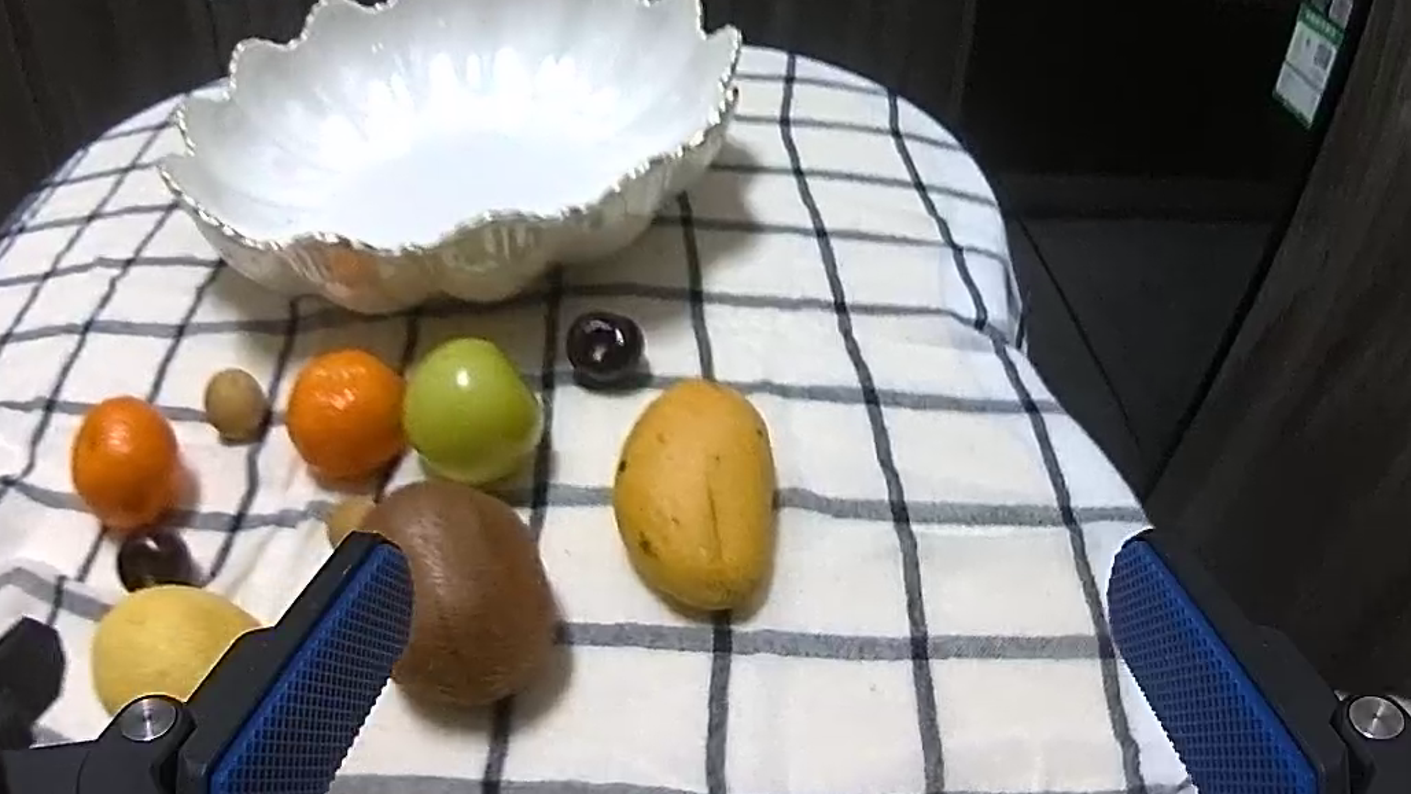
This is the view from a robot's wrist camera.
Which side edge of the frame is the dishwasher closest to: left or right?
right

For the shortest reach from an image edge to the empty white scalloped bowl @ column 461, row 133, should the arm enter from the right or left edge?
left

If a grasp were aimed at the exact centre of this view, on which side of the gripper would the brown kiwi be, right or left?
left

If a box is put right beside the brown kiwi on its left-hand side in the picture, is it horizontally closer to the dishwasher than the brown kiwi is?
no

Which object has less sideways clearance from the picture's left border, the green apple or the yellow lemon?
the yellow lemon

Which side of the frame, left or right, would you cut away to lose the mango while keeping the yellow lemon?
right

